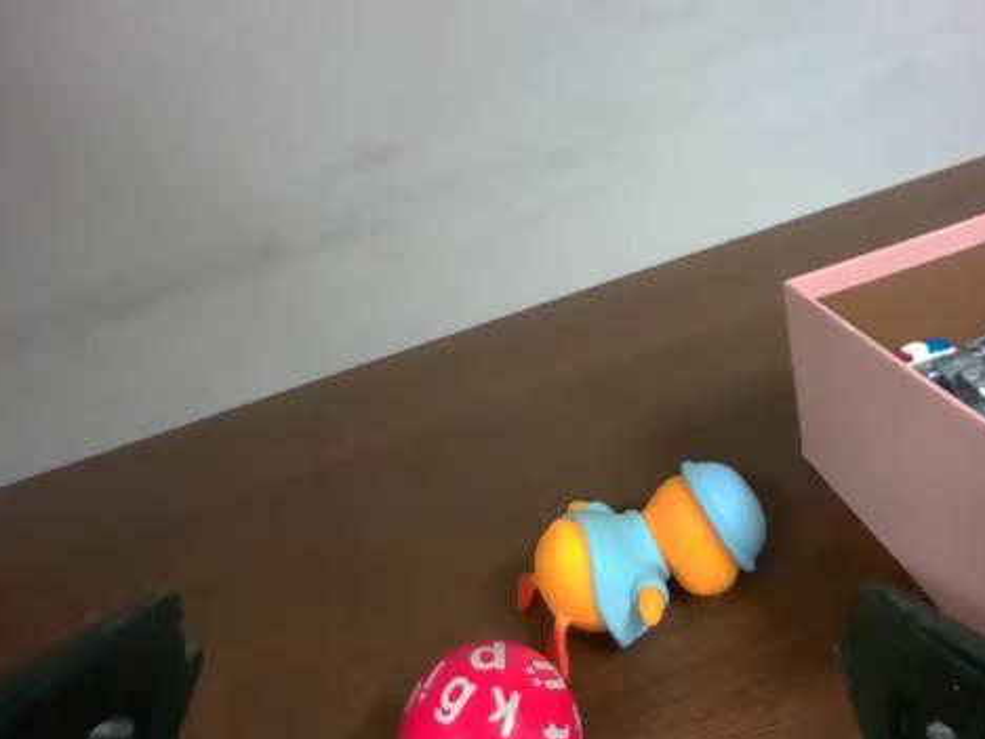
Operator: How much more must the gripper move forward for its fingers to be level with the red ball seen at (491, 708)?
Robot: 75 mm
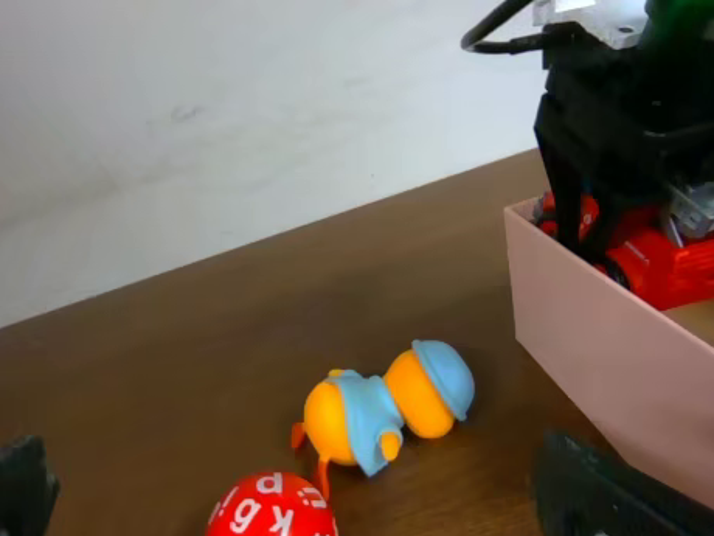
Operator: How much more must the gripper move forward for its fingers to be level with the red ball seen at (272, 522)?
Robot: 75 mm
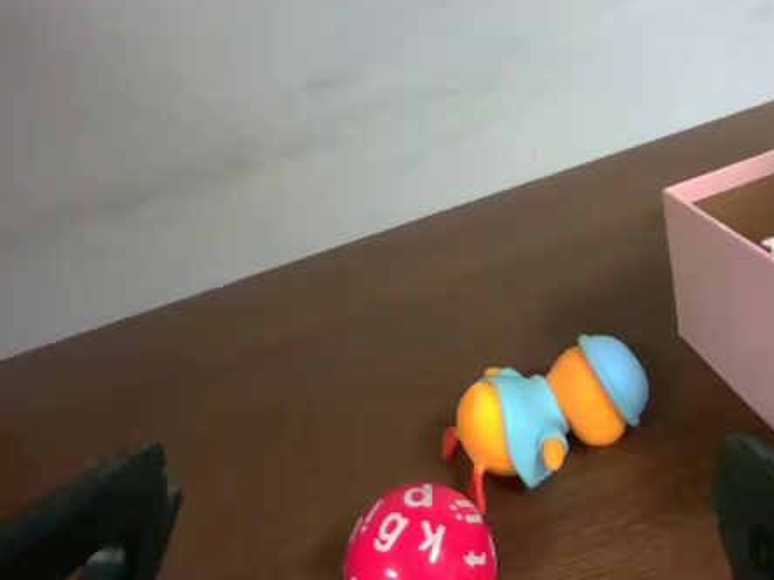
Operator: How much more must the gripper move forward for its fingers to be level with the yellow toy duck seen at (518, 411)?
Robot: 154 mm
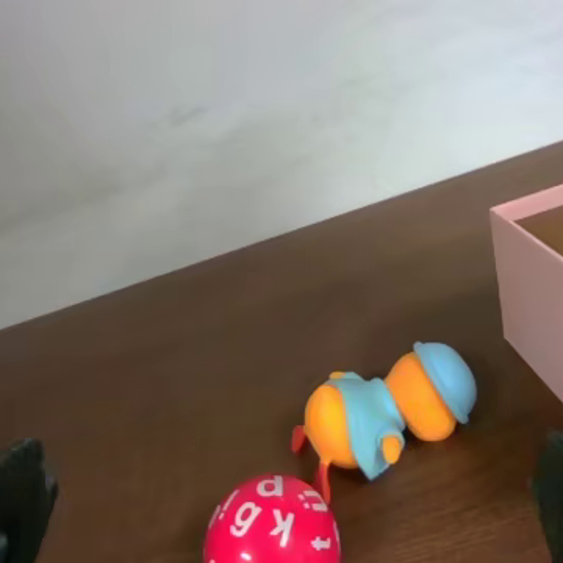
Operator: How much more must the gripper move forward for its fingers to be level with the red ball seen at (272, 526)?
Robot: 75 mm
